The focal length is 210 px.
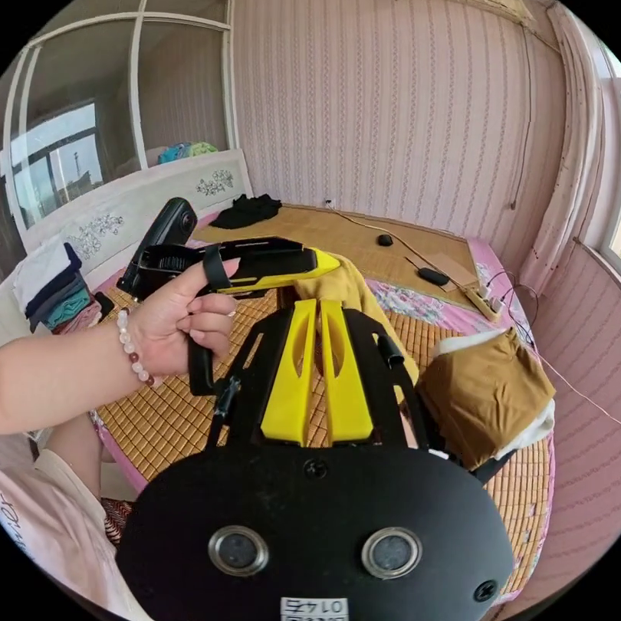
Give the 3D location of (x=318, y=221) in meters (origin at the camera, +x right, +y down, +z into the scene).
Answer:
(0.052, -0.606, 1.383)

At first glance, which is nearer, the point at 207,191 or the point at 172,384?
the point at 172,384

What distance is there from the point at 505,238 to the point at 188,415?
77.85 inches

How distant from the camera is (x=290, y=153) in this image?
1430 mm

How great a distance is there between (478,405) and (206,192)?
6.192ft

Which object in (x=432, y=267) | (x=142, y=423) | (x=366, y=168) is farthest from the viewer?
(x=366, y=168)

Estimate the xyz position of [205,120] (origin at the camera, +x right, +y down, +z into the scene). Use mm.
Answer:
(-948, -1658, 1315)

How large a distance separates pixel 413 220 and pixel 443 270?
0.657 metres

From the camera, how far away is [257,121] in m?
1.318

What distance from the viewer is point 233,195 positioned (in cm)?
161.6

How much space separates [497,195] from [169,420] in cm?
197.5

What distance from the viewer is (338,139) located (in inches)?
48.37

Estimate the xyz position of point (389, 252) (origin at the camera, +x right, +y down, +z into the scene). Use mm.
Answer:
(409, -301, 1049)

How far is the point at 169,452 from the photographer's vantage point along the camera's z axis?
376 millimetres

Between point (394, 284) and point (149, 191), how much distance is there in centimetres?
153.0

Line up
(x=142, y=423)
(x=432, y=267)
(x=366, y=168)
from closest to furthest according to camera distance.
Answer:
(x=142, y=423) < (x=432, y=267) < (x=366, y=168)

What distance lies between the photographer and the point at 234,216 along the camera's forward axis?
1.402 m

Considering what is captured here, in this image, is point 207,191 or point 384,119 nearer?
point 384,119

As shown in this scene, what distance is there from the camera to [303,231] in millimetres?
1258

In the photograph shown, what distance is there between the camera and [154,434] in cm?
40.2

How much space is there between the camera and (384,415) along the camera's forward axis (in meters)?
0.062

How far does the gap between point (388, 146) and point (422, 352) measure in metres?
1.345

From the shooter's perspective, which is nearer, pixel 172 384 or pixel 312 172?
pixel 172 384
